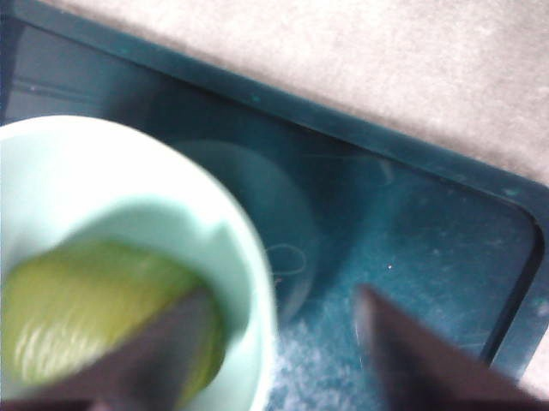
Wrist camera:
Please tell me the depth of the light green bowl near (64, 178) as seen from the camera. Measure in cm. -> The light green bowl near (64, 178) sits about 12.2 centimetres away.
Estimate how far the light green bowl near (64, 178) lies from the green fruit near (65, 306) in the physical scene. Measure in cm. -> Roughly 3.9 centimetres in a straight line.
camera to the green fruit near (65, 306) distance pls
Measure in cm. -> It's 11.5 centimetres away.
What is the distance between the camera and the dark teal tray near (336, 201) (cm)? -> It's 14.7 centimetres away.
